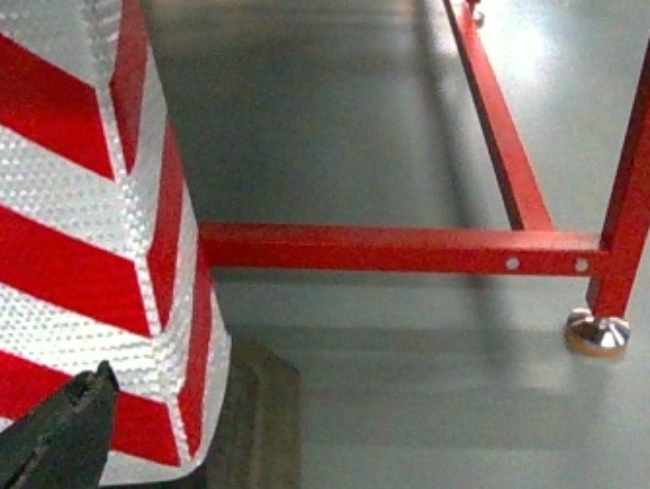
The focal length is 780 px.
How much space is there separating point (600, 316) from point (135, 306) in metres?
0.577

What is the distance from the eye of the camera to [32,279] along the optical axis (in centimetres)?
55.6

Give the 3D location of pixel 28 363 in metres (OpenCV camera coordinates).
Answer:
(-0.221, 0.088, 0.588)

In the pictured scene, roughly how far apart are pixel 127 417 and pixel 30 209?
7.31 inches

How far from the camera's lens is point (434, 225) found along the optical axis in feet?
3.774

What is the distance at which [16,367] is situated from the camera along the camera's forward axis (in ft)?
1.934

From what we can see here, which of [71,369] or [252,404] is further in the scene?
[252,404]

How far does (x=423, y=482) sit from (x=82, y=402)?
0.724m

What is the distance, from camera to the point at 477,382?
88.4 centimetres

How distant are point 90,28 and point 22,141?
0.089 metres

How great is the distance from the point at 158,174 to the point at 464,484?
42.7 centimetres

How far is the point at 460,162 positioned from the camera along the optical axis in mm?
1318

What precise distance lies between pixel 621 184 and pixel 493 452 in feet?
1.038

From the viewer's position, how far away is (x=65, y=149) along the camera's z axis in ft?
1.685

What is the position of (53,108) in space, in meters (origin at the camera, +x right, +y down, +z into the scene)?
(-0.175, -0.088, 0.501)

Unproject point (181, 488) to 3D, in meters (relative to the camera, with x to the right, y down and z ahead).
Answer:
(-0.118, 0.201, 0.652)

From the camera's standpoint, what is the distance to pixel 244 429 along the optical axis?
2.554 feet

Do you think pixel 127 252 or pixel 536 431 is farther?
pixel 536 431

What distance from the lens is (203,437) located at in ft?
2.185

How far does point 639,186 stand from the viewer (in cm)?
81.5
